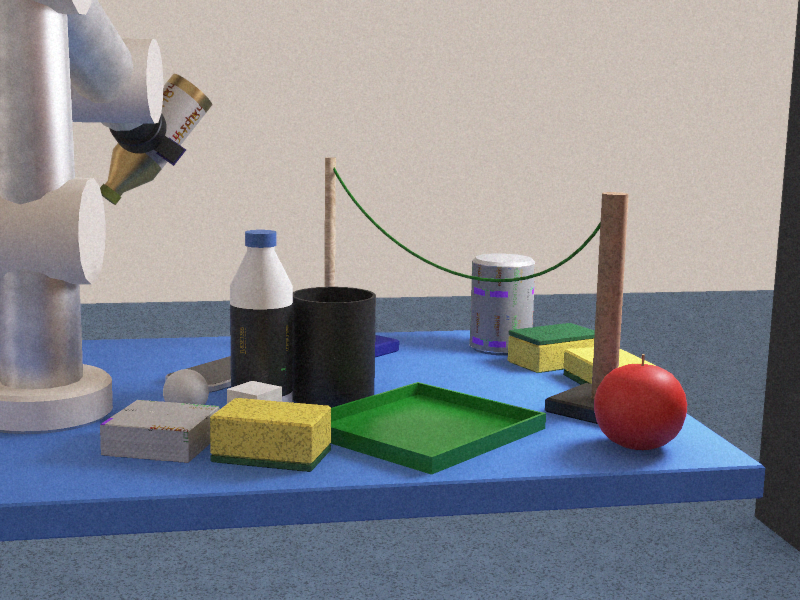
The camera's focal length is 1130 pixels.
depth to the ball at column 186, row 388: 105.1 cm
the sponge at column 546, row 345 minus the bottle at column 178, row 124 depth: -26.9 cm
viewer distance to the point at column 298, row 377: 111.1 cm
